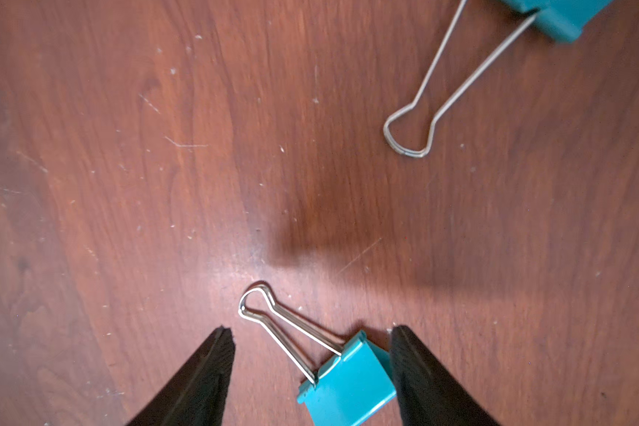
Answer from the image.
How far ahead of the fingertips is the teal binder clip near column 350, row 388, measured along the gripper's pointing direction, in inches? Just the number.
0.3
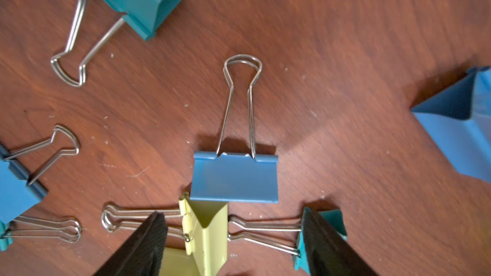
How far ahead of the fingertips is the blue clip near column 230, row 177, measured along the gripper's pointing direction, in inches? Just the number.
1.0
